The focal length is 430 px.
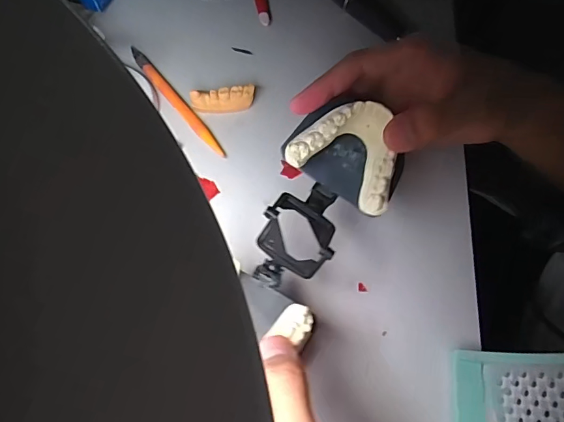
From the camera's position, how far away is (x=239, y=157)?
33.0 centimetres

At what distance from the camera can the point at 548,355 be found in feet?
0.772

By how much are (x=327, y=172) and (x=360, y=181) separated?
2.1cm

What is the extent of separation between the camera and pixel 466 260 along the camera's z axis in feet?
0.967

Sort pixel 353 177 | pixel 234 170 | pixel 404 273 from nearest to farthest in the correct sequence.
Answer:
1. pixel 353 177
2. pixel 404 273
3. pixel 234 170

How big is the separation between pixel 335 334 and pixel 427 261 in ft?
0.264

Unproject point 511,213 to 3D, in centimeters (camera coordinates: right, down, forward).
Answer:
(29.8, 0.3, 55.4)

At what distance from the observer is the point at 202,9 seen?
0.395 metres

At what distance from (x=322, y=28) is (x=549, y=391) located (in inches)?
12.85

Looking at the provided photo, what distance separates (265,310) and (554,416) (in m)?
0.155

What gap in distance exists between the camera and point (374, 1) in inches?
15.53

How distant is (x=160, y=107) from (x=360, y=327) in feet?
0.742

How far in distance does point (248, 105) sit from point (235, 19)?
4.37 inches

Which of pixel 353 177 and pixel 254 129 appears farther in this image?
pixel 254 129

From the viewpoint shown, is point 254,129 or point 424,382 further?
point 254,129

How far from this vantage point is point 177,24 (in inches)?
15.21

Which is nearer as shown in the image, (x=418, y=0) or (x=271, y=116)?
(x=271, y=116)

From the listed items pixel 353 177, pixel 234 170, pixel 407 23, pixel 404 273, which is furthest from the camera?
pixel 407 23

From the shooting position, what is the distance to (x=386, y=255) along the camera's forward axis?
298mm

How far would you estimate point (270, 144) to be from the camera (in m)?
0.337

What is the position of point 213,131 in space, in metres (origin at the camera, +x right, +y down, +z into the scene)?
(-0.054, -0.063, 0.340)

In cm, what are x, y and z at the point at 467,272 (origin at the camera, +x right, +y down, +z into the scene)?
(12.5, 4.1, 29.2)

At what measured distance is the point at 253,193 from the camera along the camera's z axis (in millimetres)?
317
